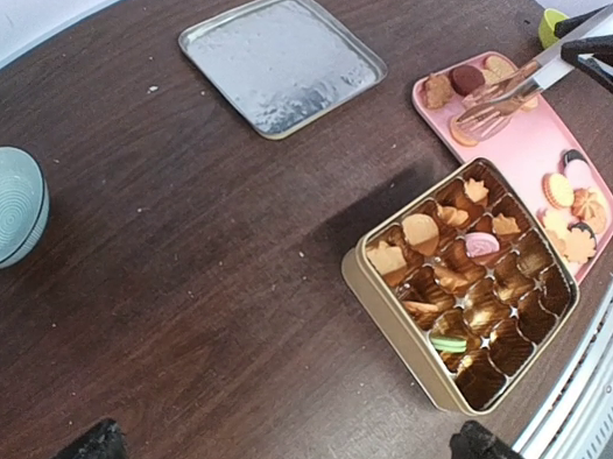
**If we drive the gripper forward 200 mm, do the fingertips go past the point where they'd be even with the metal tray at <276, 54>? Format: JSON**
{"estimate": false}

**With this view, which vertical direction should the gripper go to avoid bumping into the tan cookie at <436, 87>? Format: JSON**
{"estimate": "down"}

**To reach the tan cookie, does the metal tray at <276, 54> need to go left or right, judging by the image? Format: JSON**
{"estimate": "right"}

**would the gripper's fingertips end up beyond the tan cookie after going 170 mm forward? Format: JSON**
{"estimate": false}

